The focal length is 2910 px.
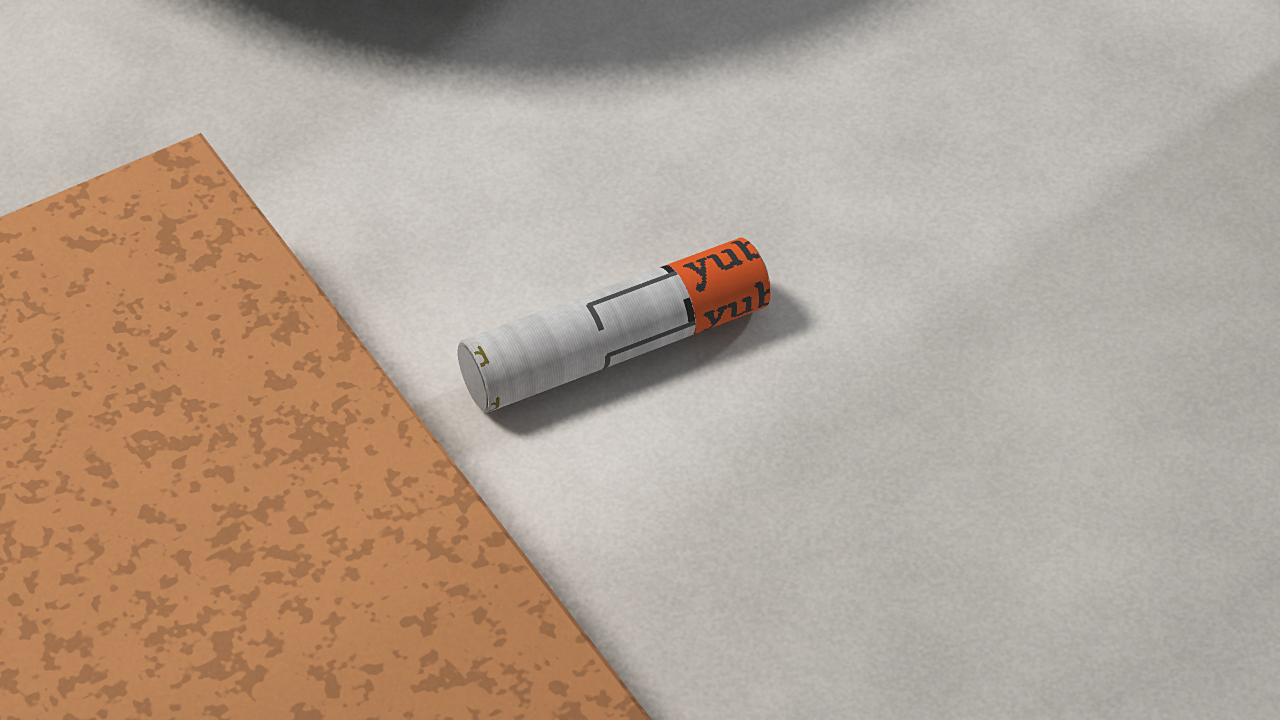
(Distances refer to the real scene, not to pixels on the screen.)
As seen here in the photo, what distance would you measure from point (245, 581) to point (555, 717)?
43mm

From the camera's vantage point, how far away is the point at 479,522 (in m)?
0.362

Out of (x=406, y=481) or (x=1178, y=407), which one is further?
(x=1178, y=407)

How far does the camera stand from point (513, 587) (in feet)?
1.165

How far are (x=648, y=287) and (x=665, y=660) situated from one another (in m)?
0.056

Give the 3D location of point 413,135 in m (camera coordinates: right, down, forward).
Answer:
(-0.034, -0.034, 0.436)

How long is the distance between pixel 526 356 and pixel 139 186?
0.191 ft

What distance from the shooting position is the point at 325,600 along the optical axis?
0.354 metres

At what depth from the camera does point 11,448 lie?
0.369m

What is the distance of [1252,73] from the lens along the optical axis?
0.447 metres

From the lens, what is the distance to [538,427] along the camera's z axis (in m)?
0.399

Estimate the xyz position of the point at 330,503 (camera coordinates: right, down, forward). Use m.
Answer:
(-0.039, 0.018, 0.363)

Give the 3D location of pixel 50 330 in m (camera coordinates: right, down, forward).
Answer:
(-0.077, -0.004, 0.382)

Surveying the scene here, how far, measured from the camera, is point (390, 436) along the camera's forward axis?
371mm

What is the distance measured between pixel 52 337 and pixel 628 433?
78mm

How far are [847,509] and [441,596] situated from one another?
0.210 ft

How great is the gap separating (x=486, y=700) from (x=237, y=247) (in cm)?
8.1

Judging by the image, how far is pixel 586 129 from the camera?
1.435 ft

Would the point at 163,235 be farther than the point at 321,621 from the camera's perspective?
Yes

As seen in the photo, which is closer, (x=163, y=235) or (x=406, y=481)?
(x=406, y=481)

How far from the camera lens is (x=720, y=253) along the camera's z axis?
0.407 metres
